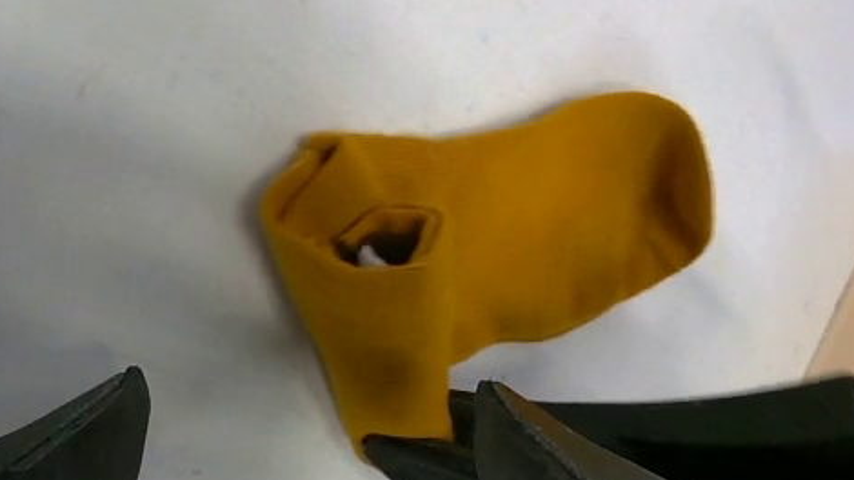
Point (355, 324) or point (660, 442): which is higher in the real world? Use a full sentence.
The one that's higher is point (660, 442).
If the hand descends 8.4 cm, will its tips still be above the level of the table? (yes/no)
No.
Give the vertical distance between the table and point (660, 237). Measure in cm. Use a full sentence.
Relative to the table, the height of point (660, 237) is 1.7 cm.
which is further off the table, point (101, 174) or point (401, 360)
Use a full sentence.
The one that's higher is point (401, 360).
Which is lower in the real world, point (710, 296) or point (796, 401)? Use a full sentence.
The one that's lower is point (710, 296).
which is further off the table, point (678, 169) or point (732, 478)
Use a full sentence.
Of point (678, 169) and point (732, 478), point (732, 478) is higher.
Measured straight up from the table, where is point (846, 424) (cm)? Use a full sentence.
Point (846, 424) is 11.6 cm above the table.
